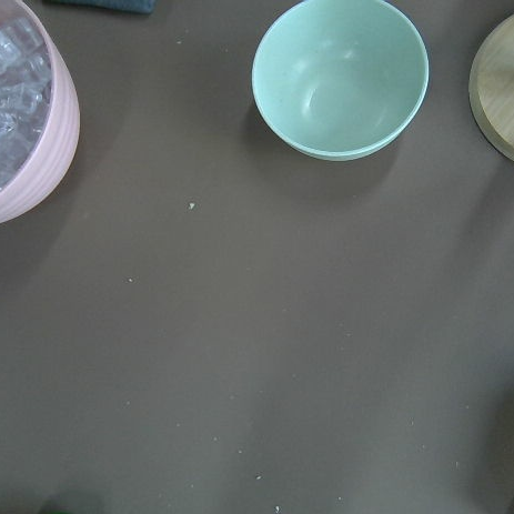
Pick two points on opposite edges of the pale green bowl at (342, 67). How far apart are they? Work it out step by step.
Physical size: about 13.2 cm
Edges: (252, 79), (426, 79)
Size in pixels = 426 - 252 = 174 px
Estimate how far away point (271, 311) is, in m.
0.423
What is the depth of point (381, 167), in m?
0.434
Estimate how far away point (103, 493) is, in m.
0.413
